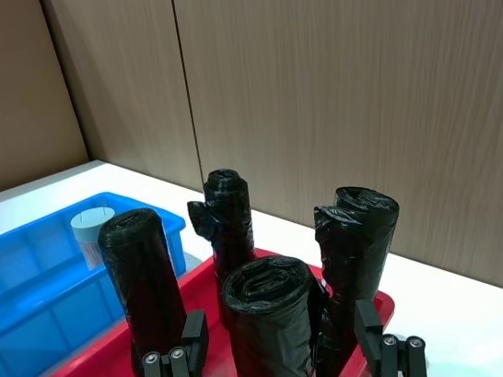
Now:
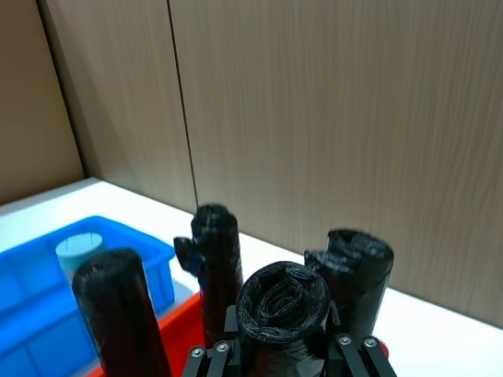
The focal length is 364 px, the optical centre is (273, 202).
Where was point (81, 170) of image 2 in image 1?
[85, 153]
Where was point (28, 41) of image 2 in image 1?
[27, 23]
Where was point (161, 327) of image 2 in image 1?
[179, 286]
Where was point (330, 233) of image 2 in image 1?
[338, 190]
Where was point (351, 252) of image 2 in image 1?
[359, 205]
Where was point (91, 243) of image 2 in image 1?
[104, 216]
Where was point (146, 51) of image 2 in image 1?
[147, 29]
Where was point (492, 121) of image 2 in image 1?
[492, 83]
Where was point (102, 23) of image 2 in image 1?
[102, 2]
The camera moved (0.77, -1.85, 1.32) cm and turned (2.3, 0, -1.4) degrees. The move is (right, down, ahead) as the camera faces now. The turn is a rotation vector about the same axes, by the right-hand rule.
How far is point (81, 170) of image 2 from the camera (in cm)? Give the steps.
Match in image 1: (85, 153)
Lens distortion: small
Corrected for the turn = (85, 153) rotated by (-2.3, 0, 1.4) degrees = (87, 163)
Parallax in y = 163 − 170 = -7 px, too small to triangulate
Depth ≈ 88.0 cm
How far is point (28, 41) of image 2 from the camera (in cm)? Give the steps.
Match in image 1: (27, 23)
Lens distortion: small
Corrected for the turn = (27, 23) rotated by (-2.3, 0, 1.4) degrees = (36, 35)
Parallax in x = 36 − 28 = 8 px, too small to triangulate
Depth ≈ 73.2 cm
